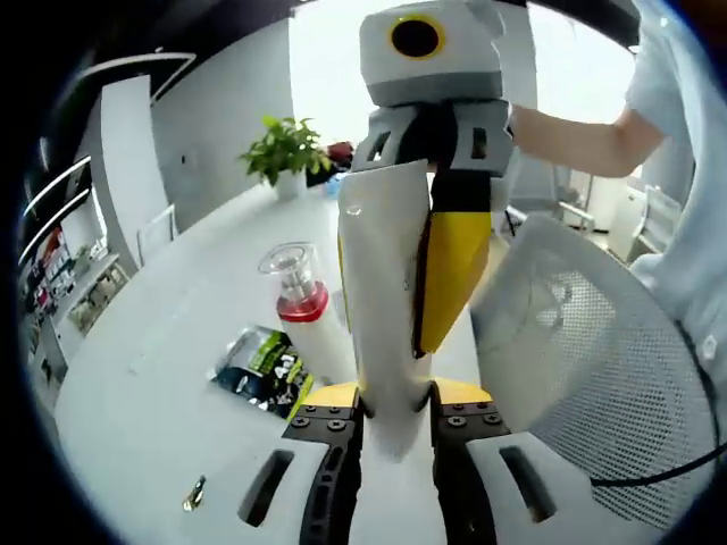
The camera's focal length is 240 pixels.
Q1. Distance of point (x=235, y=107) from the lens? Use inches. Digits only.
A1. 61.2

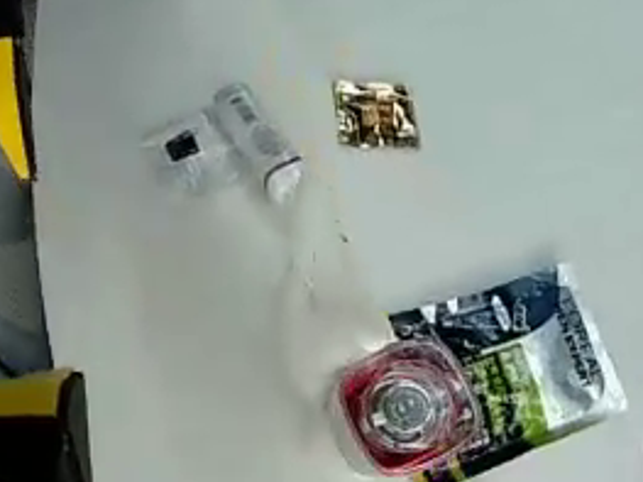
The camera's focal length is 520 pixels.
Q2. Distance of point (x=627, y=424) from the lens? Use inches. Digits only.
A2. 11.7

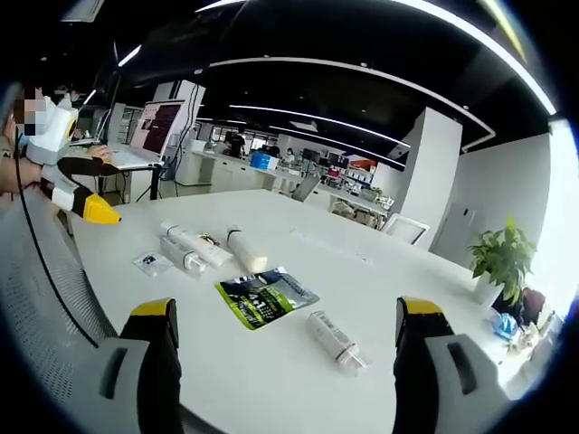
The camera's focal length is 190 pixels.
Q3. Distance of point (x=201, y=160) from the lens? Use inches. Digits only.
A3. 140.5

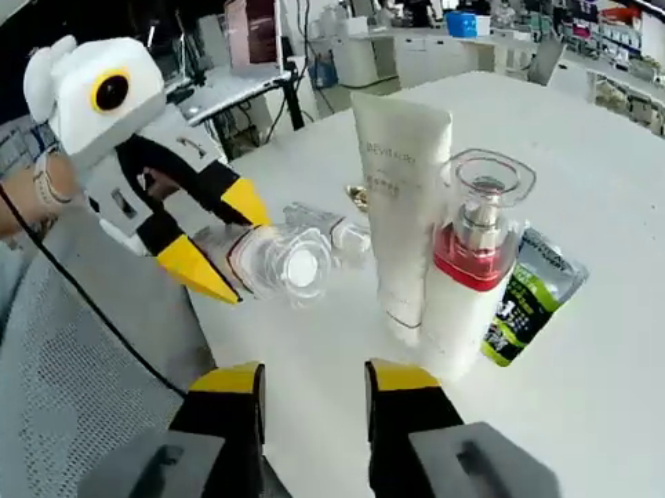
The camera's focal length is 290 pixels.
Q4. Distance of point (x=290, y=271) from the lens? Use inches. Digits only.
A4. 4.5

